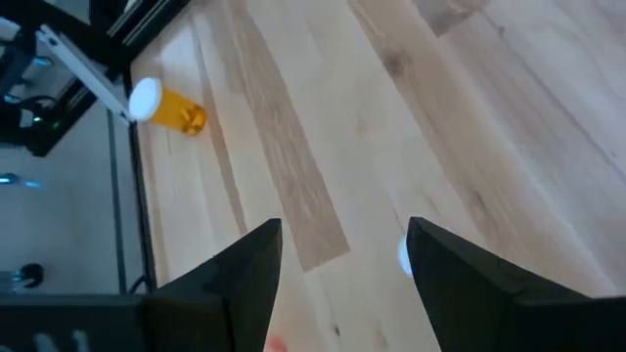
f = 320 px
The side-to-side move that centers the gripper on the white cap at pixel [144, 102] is nineteen centimetres to the left.
